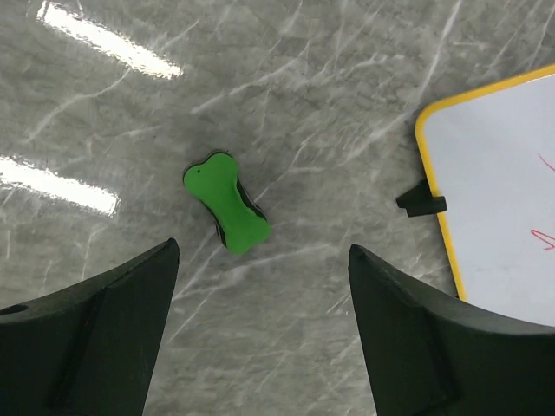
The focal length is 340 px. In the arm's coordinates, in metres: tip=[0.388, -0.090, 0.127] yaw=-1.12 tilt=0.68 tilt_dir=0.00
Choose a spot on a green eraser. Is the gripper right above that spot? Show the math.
Green eraser: pixel (211, 179)
Going straight down, the gripper lands at: (223, 199)
Offset right in the picture ≈ -0.008 m
Offset up in the picture ≈ 0.014 m
Picture right, in the arm's axes = (cos(yaw), sin(yaw)) = (cos(-1.12), sin(-1.12)) = (0.436, -0.900)
Picture up, in the arm's axes = (-sin(yaw), cos(yaw)) = (0.900, 0.436)
Move = offset right · picture right + offset up · picture up = -0.008 · (0.436, -0.900) + 0.014 · (0.900, 0.436) = (0.009, 0.013) m
New position = tip + move = (0.388, -0.090) + (0.009, 0.013) = (0.397, -0.077) m
Distance to move = √(0.009² + 0.013²) = 0.016 m
Lined up (within 0.02 m)? 0.016 < 0.02, so yes
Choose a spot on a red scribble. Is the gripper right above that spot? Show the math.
Red scribble: pixel (538, 234)
Going straight down, the gripper lands at: (223, 199)
Offset right in the picture ≈ 0.247 m
Offset up in the picture ≈ -0.035 m
Picture right, in the arm's axes = (cos(yaw), sin(yaw)) = (cos(-1.12), sin(-1.12)) = (0.436, -0.900)
Picture up, in the arm's axes = (-sin(yaw), cos(yaw)) = (0.900, 0.436)
Move = offset right · picture right + offset up · picture up = 0.247 · (0.436, -0.900) + (-0.035) · (0.900, 0.436) = (0.076, -0.238) m
New position = tip + move = (0.388, -0.090) + (0.076, -0.238) = (0.464, -0.328) m
Distance to move = √(0.076² + (-0.238)²) = 0.250 m
Lined up (within 0.02 m)? 0.250 ≥ 0.02, so no
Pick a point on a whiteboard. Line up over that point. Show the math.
Whiteboard: pixel (486, 139)
Going straight down, the gripper lands at: (223, 199)
Offset right in the picture ≈ 0.191 m
Offset up in the picture ≈ 0.041 m
Picture right, in the arm's axes = (cos(yaw), sin(yaw)) = (cos(-1.12), sin(-1.12)) = (0.436, -0.900)
Picture up, in the arm's axes = (-sin(yaw), cos(yaw)) = (0.900, 0.436)
Move = offset right · picture right + offset up · picture up = 0.191 · (0.436, -0.900) + 0.041 · (0.900, 0.436) = (0.120, -0.154) m
New position = tip + move = (0.388, -0.090) + (0.120, -0.154) = (0.508, -0.244) m
Distance to move = √(0.120² + (-0.154)²) = 0.195 m
Lined up to begin with (within 0.02 m)? 0.195 ≥ 0.02, so no
